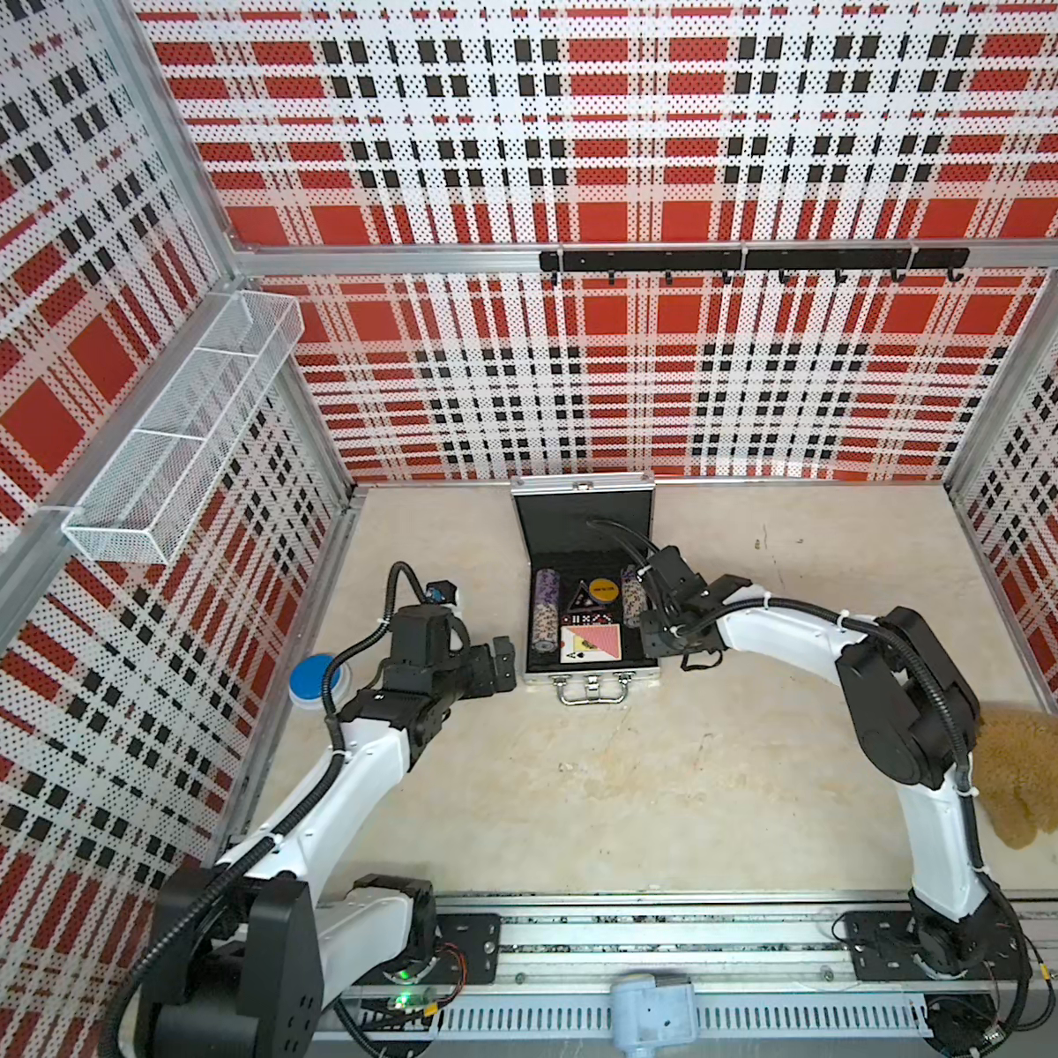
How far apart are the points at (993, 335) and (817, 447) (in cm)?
33.4
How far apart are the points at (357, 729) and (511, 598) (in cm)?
48.9
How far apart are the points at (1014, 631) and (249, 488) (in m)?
1.24
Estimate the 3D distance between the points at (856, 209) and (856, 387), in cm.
31.7
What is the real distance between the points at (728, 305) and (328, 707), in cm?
78.6
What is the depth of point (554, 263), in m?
0.90
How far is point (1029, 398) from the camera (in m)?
1.06
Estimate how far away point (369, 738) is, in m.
0.57
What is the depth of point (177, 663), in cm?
82.2
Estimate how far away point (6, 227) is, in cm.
59.7
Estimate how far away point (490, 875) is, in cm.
81.0
